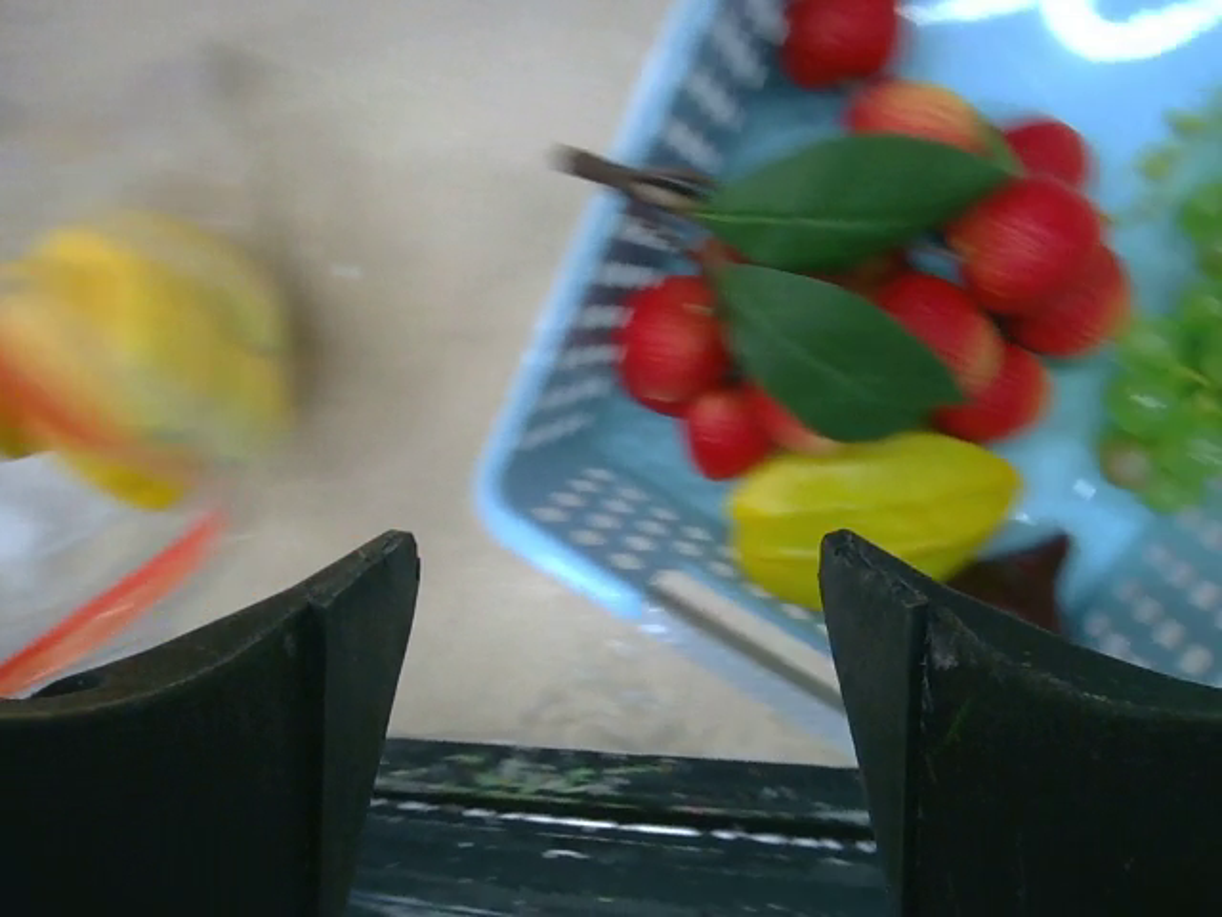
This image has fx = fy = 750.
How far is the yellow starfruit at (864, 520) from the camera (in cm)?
24.2
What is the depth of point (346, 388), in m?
0.342
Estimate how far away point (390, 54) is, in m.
0.301
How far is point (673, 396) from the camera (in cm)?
23.6
